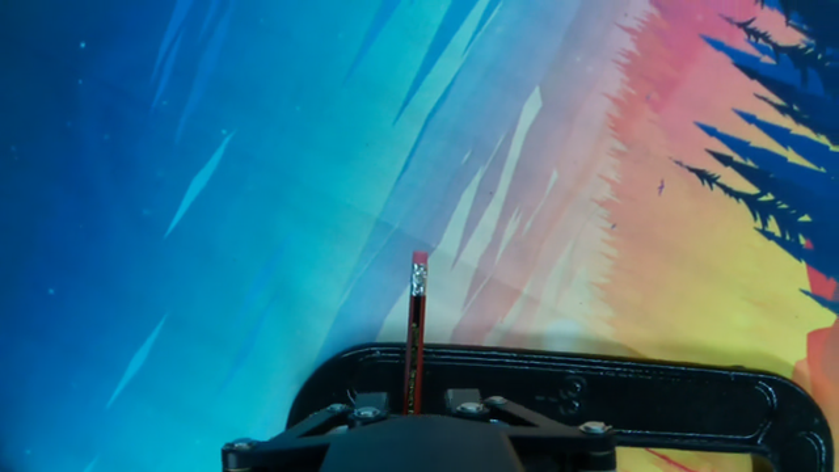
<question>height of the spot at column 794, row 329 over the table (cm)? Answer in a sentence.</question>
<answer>Its height is 0.0 cm.</answer>
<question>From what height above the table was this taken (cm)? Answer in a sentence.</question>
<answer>It's 32.5 cm up.</answer>
